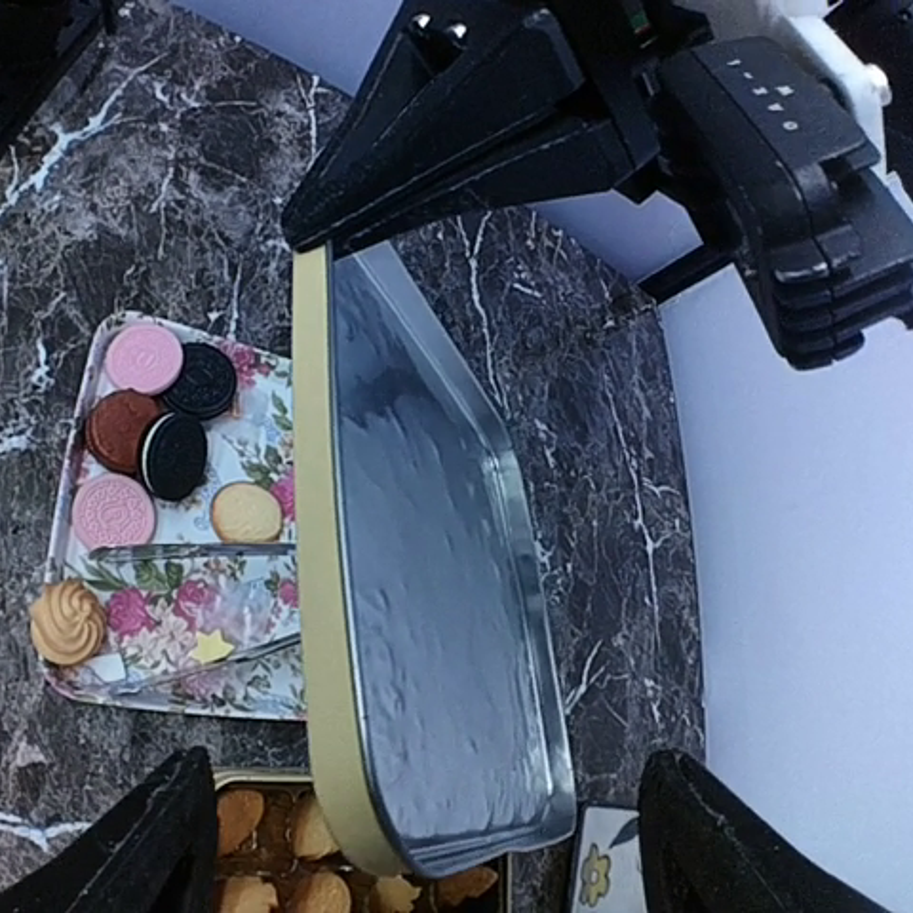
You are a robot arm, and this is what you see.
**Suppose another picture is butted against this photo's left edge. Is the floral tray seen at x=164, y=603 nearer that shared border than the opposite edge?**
yes

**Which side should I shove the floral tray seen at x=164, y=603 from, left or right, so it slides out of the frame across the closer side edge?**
right

